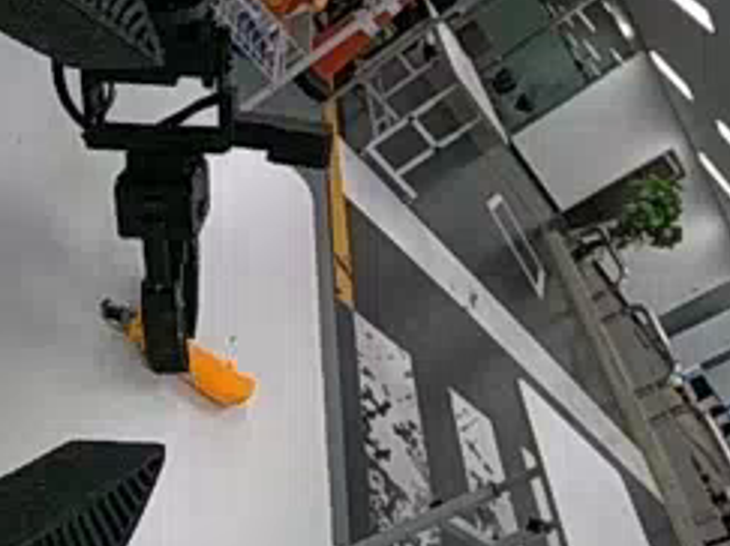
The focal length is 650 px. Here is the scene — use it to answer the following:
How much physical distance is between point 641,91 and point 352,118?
4.52 meters

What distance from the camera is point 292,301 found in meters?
0.78

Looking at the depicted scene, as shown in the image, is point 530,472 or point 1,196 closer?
point 1,196

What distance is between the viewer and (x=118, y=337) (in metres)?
0.53

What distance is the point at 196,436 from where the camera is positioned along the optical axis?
544 mm

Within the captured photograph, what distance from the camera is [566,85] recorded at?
7.07 metres

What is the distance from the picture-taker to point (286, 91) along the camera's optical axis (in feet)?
10.98

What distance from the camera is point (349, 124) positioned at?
12.646ft

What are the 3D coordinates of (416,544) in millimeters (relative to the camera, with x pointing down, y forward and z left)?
(892, 2165, -171)

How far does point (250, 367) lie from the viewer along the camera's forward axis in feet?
2.13

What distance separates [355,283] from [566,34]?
5314 mm

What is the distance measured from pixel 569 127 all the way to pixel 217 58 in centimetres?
731.7

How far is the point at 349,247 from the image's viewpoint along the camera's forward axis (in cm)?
294.4

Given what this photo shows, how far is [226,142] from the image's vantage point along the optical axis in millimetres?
482

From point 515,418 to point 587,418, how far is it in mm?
1785

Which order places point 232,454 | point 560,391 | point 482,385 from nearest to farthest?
1. point 232,454
2. point 482,385
3. point 560,391

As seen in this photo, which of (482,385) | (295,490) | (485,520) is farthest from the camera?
(482,385)

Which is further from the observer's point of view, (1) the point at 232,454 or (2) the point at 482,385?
(2) the point at 482,385

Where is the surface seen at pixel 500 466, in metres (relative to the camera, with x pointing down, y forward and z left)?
(0.915, 3.083, -0.642)

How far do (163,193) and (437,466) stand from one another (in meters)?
2.27

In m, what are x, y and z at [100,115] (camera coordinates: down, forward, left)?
(-0.114, 0.476, 0.189)

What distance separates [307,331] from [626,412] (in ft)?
21.38

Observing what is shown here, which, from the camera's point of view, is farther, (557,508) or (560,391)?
(560,391)
